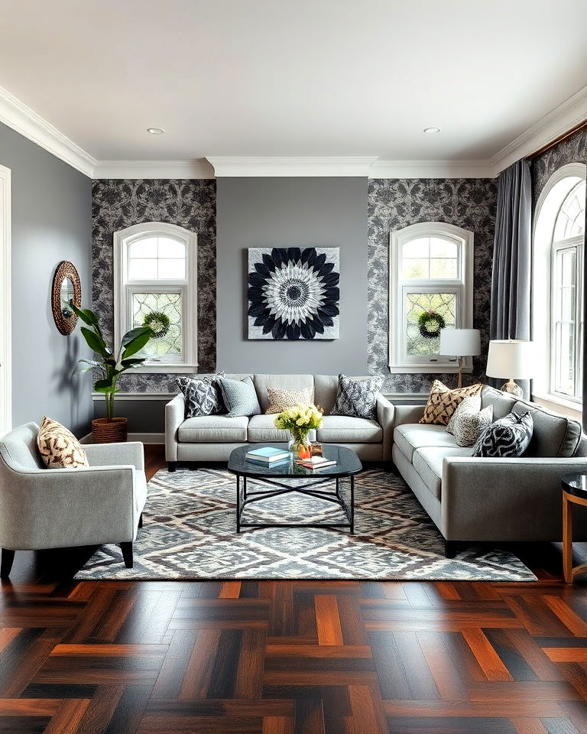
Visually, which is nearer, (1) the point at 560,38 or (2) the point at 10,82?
(1) the point at 560,38

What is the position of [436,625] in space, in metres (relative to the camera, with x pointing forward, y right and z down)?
(2.81, 0.63, 1.14)

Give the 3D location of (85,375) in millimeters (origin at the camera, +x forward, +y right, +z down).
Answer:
(6633, -2184, 92)

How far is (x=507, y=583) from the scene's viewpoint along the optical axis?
327 centimetres

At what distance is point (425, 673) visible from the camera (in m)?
2.40

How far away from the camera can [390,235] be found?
6684 mm

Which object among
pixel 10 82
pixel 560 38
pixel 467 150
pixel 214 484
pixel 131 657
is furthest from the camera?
pixel 467 150

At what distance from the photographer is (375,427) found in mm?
5684

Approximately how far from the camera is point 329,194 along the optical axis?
652 centimetres

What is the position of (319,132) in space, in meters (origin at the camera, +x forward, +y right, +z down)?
(5.52, 0.22, -2.04)

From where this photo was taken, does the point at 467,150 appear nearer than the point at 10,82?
No

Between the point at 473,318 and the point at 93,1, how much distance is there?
4.76 meters

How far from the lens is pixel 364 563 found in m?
3.50

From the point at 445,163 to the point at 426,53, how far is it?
9.36 ft

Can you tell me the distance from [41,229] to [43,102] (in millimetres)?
1075

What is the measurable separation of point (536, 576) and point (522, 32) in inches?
118

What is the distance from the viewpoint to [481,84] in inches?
171

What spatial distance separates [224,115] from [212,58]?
115 cm

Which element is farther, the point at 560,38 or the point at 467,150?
the point at 467,150

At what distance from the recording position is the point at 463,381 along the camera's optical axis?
6762mm

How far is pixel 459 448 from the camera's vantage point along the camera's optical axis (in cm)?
449

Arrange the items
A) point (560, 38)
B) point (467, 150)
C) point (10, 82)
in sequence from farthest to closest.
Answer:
1. point (467, 150)
2. point (10, 82)
3. point (560, 38)

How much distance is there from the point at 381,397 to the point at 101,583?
11.3 feet
